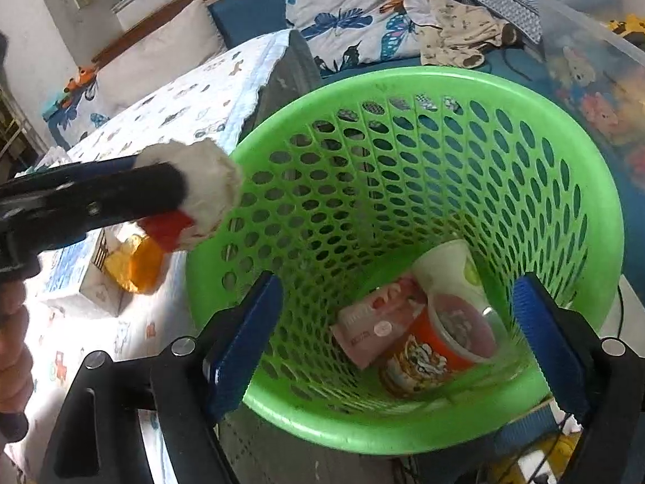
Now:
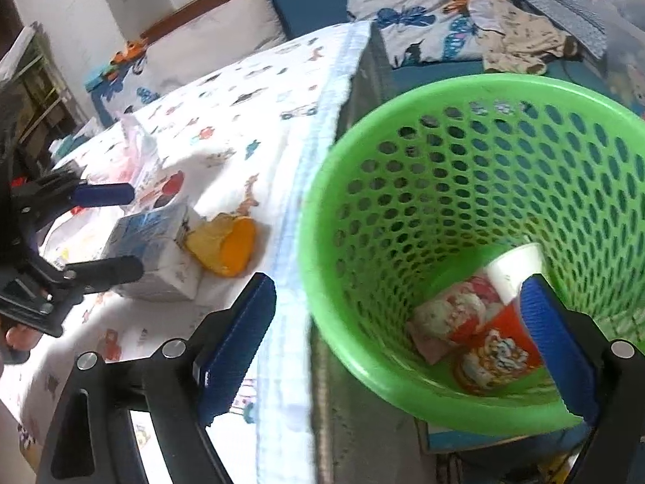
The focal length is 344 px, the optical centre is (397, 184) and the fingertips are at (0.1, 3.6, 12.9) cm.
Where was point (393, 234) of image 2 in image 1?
[303, 242]
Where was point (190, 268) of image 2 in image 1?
[110, 288]
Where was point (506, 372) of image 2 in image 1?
[428, 377]
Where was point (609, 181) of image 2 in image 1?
[520, 170]
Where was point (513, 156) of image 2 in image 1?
[419, 152]
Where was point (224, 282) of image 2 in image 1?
[138, 298]
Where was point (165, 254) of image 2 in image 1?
[86, 276]
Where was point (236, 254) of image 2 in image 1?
[145, 272]
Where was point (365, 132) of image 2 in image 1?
[254, 143]
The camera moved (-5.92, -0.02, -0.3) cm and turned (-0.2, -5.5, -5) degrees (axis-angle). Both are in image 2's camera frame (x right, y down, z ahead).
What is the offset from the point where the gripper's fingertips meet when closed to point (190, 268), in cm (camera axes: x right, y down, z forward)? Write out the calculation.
In image 1: (110, 288)
Lens distortion: too large to triangulate
Depth ≈ 21.0 cm
Right of the camera ≈ -14.9 cm
Down from the camera ≈ 6.1 cm
From the fingertips = (right, down, depth) - fingertips = (-14.9, 6.1, 21.0) - (0.1, 3.6, 12.9) = (-15.0, 2.5, 8.1) cm
Would the fingertips close on that exact spot? no
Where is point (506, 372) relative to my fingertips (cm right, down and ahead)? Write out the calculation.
In image 1: (428, 377)
Lens distortion: too large to triangulate
Depth ≈ 26.4 cm
Right of the camera ≈ 9.7 cm
Down from the camera ≈ 16.8 cm
From the fingertips = (right, down, depth) - fingertips = (9.7, 16.8, 26.4) - (0.1, 3.6, 12.9) = (9.6, 13.2, 13.5) cm
Would the fingertips close on that exact spot? no
